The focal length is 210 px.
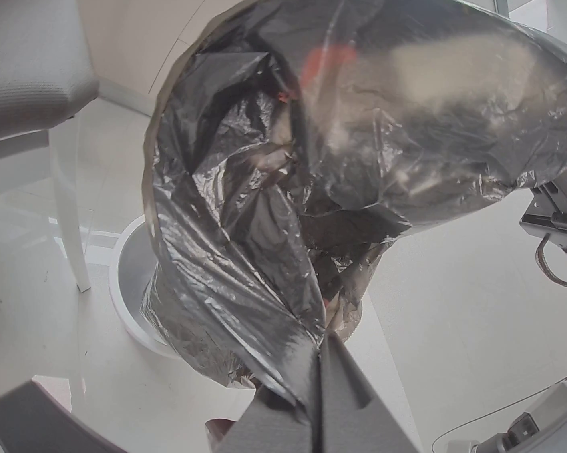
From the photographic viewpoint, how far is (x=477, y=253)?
0.71 metres

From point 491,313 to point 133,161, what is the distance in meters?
1.52

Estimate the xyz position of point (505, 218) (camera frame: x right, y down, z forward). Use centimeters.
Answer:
(103.5, -3.4, 63.0)

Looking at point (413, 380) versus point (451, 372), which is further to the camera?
point (413, 380)

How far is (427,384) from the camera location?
0.72 metres

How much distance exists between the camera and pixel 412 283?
0.93m

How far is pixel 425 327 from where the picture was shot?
0.82m

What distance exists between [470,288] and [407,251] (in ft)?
1.26

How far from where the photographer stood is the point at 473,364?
23.15 inches

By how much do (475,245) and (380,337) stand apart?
0.68 m

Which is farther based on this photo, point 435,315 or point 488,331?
point 435,315

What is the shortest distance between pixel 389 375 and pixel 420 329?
0.28 m

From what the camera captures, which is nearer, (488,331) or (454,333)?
(488,331)

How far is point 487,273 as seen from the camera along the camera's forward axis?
2.140 ft

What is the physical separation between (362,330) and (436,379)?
484mm

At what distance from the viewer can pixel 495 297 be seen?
1.954 feet

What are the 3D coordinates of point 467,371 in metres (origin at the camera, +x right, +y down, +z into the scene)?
(0.829, 0.704, 0.595)

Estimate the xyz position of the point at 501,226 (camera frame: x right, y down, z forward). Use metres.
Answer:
(1.014, 0.006, 0.637)

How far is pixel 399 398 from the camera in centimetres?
74.2

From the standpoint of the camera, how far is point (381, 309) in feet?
3.38

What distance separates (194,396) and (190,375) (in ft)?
0.16
